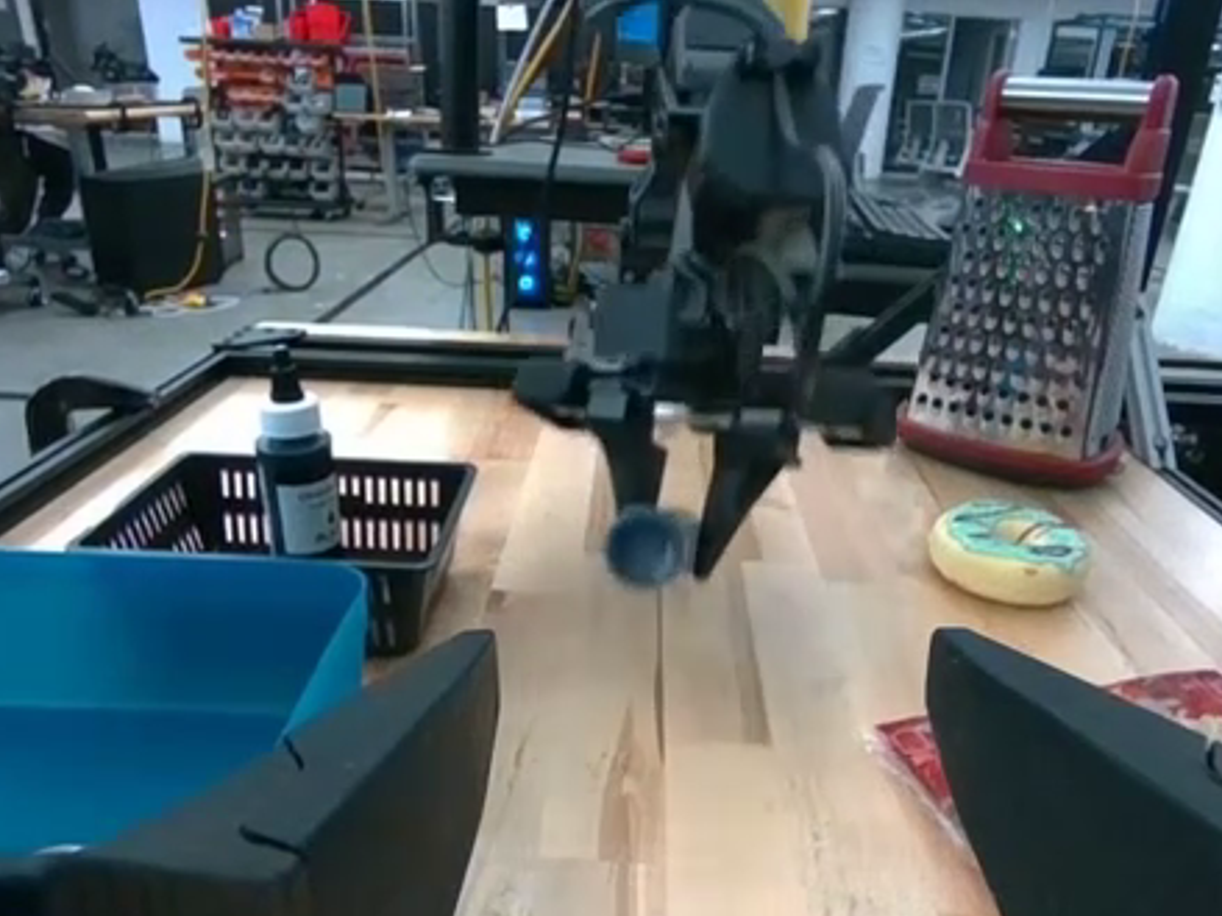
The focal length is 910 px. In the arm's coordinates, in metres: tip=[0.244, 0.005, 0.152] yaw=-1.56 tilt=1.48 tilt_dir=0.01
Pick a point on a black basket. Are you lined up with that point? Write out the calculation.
Black basket: pixel (193, 513)
Where the gripper would land if it went straight down: below the image
Gap right in the image: about -0.235 m
Gap up in the image: about 0.324 m
Image right, in the arm's axes = (cos(yaw), sin(yaw)) = (cos(-1.56), sin(-1.56)) = (0.011, -1.000)
Image up, in the arm's axes = (-sin(yaw), cos(yaw)) = (1.000, 0.011)
Move = gap right * image right + gap up * image up = -0.235 * (0.011, -1.000) + 0.324 * (1.000, 0.011) = (0.321, 0.239) m
New position = tip + move = (0.244, 0.005) + (0.321, 0.239) = (0.565, 0.244) m
Distance to move = sqrt(0.321^2 + 0.239^2) = 0.400 m
Lined up (within 0.02 m)? 0.400 >= 0.02, so no
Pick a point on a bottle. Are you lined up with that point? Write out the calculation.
Bottle: pixel (299, 483)
Where the gripper would land if it went straight down: below the image
Gap right in the image: about -0.166 m
Gap up in the image: about 0.293 m
Image right, in the arm's axes = (cos(yaw), sin(yaw)) = (cos(-1.56), sin(-1.56)) = (0.011, -1.000)
Image up, in the arm's axes = (-sin(yaw), cos(yaw)) = (1.000, 0.011)
Move = gap right * image right + gap up * image up = -0.166 * (0.011, -1.000) + 0.293 * (1.000, 0.011) = (0.291, 0.169) m
New position = tip + move = (0.244, 0.005) + (0.291, 0.169) = (0.535, 0.174) m
Distance to move = sqrt(0.291^2 + 0.169^2) = 0.337 m
Lined up (within 0.02 m)? 0.337 >= 0.02, so no
